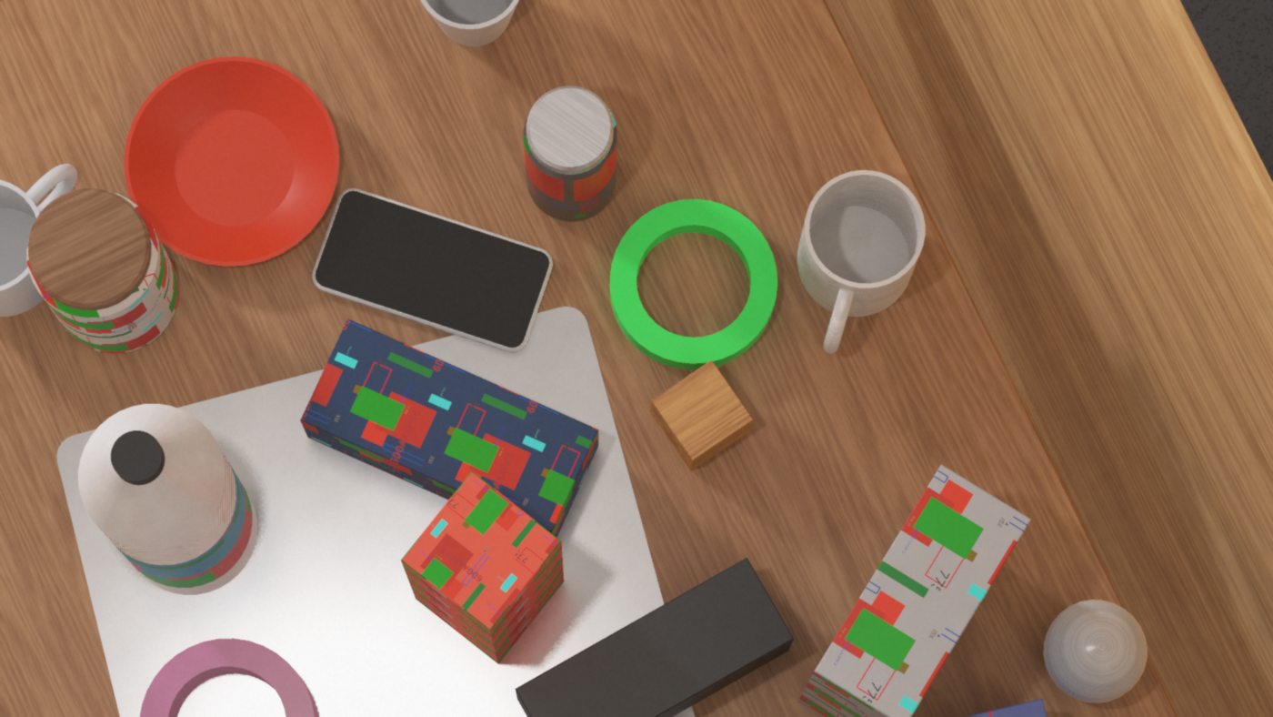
**Question:** I'm wondering how far the box at pixel <485, 567> is from the jar at pixel <570, 154>. Round it. Tell me briefly.
**Answer:** Around 28 centimeters.

**Question:** What distance is the box at pixel <485, 567> from the camera at? Round it. Tell me briefly.
**Answer:** 237 centimeters or so.

**Question:** What distance is the jar at pixel <570, 154> from the camera at? Round it. Answer in a sentence.
**Answer:** It's 247 centimeters away.

